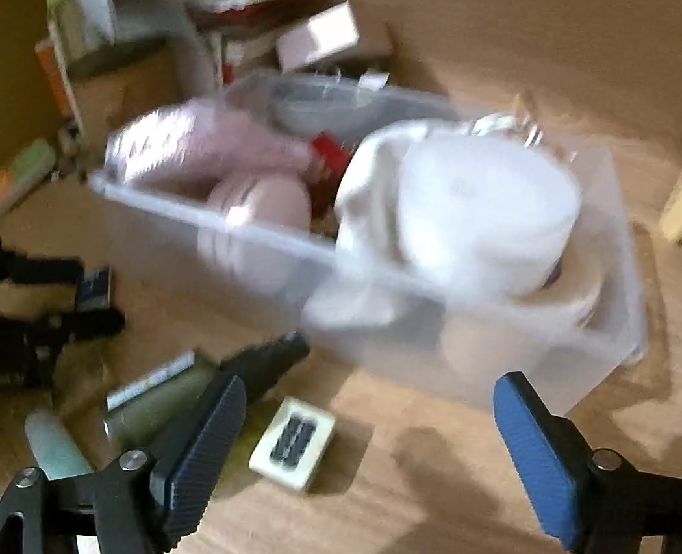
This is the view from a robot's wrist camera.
Give me the range from the camera to point (367, 466).
A) 4.4 centimeters
B) 15.6 centimeters
C) 6.7 centimeters
D) 10.2 centimeters
B
Can you tell how far point (107, 304) is from the camera?
A) 41.3 centimeters
B) 10.8 centimeters
C) 80.9 centimeters
D) 21.1 centimeters
D
Give me the range from the camera to point (100, 273).
A) 12.0 centimeters
B) 43.3 centimeters
C) 22.8 centimeters
C
